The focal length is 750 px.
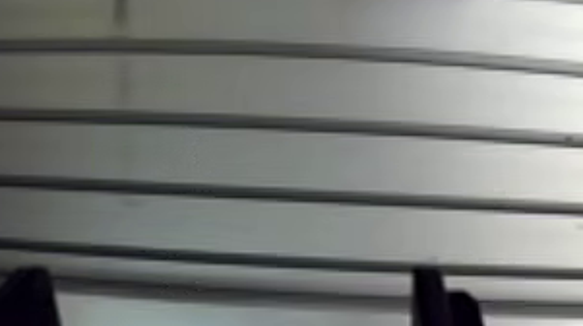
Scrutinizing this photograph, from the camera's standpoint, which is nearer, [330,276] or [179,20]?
[179,20]

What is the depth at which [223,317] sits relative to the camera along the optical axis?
534mm

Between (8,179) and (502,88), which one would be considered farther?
(8,179)

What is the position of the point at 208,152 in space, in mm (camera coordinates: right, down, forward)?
(-58, -7, 514)

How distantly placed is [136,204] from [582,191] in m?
0.319

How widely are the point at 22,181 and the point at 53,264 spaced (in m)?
0.068

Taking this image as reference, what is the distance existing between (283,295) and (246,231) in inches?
2.14

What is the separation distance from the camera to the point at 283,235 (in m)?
0.525

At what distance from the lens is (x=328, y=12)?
484 mm

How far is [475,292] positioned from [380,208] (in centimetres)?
9.7

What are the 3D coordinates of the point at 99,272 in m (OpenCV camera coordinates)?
(-0.145, 0.081, 0.544)

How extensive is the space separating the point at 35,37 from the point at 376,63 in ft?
0.787

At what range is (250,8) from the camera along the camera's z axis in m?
0.487

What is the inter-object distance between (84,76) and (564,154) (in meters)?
0.341

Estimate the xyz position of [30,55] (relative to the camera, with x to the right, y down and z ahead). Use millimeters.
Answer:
(-188, -78, 506)

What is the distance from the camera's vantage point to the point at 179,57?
0.499m

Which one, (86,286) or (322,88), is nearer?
(322,88)

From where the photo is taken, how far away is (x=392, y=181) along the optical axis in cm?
50.9

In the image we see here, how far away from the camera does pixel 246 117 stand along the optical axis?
0.509 m

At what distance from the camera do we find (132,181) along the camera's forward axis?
1.718 feet

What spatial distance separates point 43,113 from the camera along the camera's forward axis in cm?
52.0
